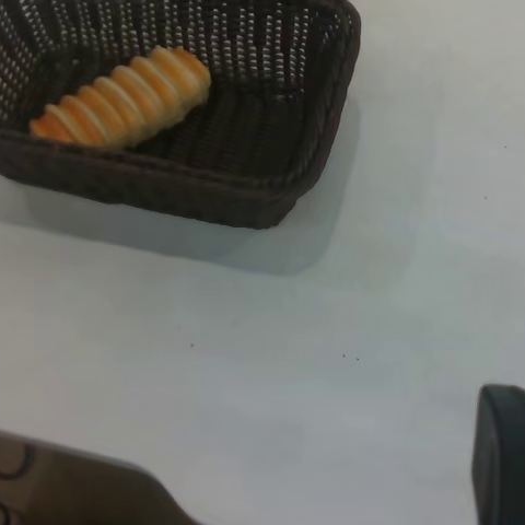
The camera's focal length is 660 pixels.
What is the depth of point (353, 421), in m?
0.437
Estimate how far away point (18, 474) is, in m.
1.209
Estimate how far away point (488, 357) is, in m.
0.460
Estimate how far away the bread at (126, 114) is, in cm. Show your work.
Real span: about 5.3 cm
Edge pixels: (106, 77), (141, 141)
Span in the image = sqrt((141 - 106)^2 + (141 - 77)^2) = 73 px
Distance = focal length * real span / span in the image = 660 * 5.3 / 73 = 47.9 cm
